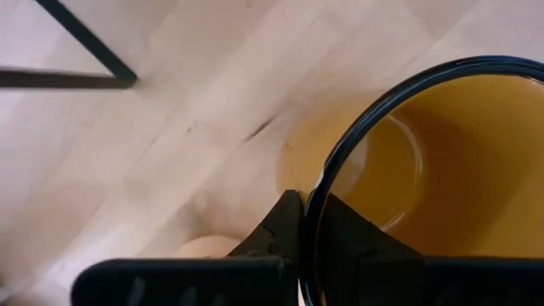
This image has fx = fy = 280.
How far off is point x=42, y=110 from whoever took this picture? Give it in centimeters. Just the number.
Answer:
20.1
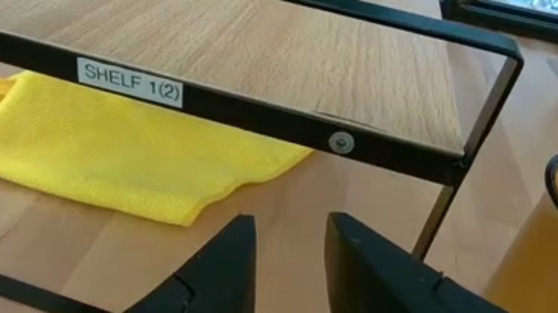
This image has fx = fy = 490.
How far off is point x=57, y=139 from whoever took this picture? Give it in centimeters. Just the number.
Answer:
30.6
